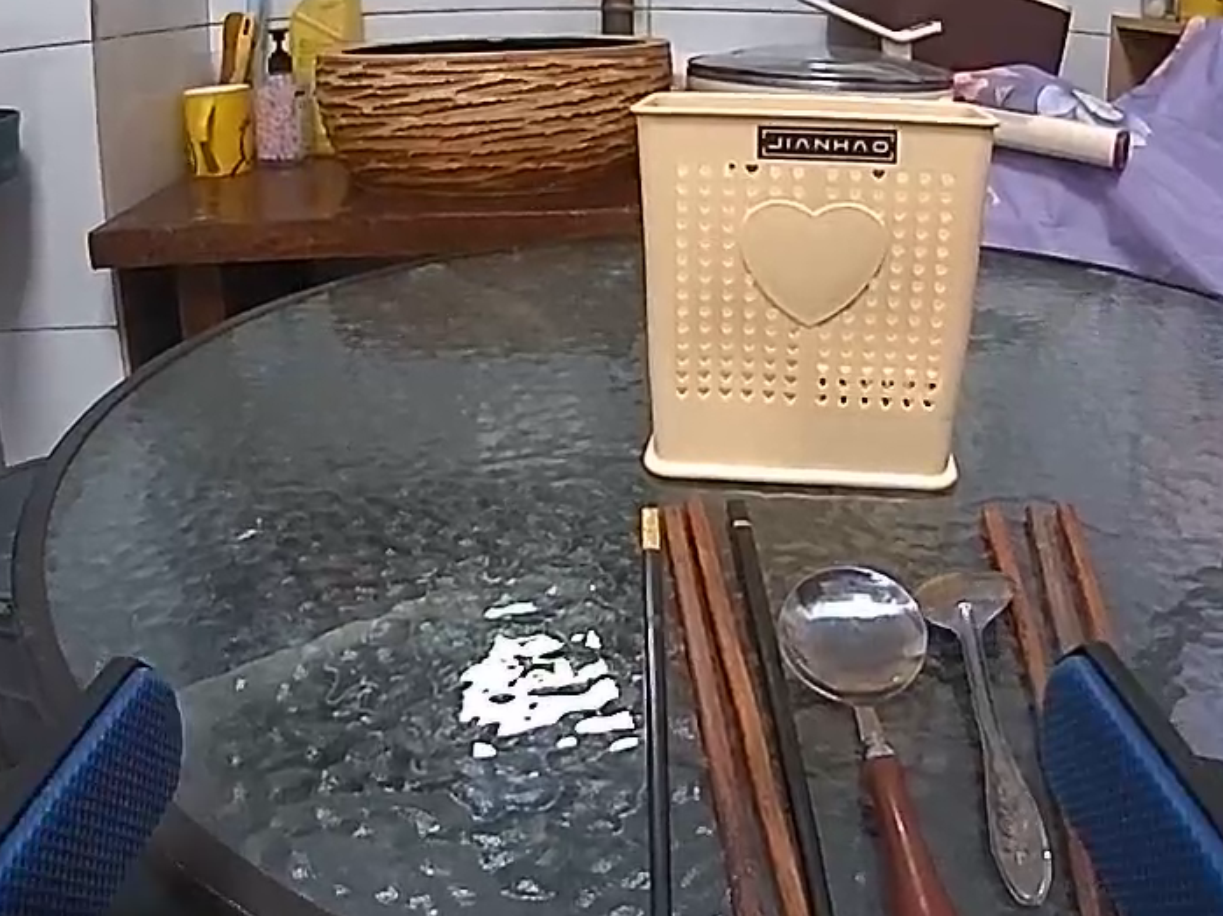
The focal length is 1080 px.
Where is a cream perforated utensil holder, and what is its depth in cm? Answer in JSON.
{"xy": [813, 312], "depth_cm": 42.4}
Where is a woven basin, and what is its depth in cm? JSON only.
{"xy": [494, 111], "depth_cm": 99.3}
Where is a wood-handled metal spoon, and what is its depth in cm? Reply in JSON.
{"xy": [871, 750], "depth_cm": 27.4}
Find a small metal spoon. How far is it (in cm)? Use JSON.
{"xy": [994, 750], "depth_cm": 27.4}
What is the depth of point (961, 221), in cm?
40.2
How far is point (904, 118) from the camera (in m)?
0.390
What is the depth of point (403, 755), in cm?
28.7
